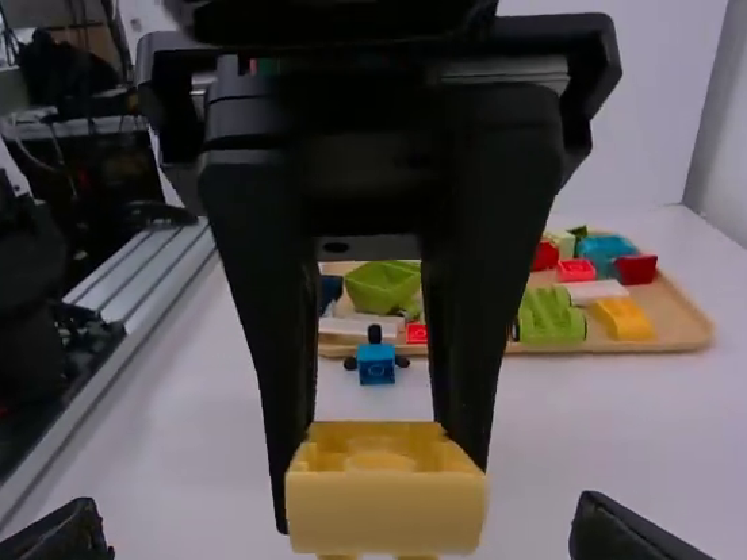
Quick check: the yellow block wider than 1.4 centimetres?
Yep.
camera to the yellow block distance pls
8.4 centimetres.
